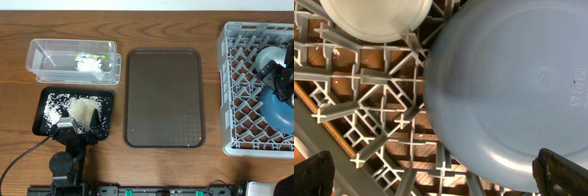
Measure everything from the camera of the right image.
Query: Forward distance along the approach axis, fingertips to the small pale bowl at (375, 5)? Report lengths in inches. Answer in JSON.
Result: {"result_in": 4.7}
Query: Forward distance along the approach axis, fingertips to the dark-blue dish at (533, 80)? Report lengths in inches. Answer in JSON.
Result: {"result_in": 2.9}
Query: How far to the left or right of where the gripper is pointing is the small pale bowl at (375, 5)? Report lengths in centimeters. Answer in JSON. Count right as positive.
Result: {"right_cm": -4.8}
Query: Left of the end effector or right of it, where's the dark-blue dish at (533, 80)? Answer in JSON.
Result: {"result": "right"}
